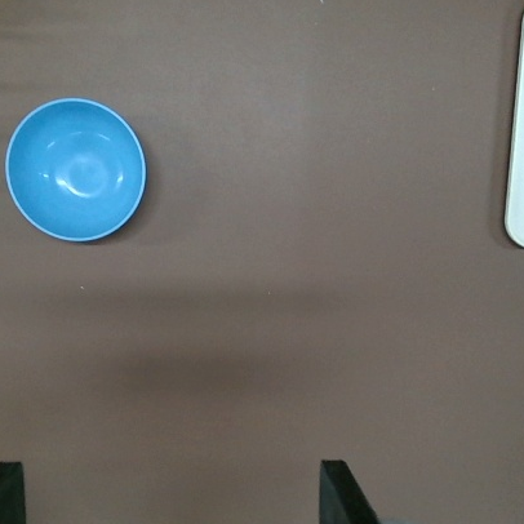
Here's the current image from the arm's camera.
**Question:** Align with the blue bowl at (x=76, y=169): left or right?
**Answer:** Left.

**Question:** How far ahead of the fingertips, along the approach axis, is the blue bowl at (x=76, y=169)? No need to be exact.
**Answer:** Around 37 cm.

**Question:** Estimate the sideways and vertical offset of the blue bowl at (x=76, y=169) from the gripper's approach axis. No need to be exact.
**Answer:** 12 cm left, 15 cm up.

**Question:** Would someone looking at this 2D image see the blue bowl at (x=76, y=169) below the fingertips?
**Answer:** No.

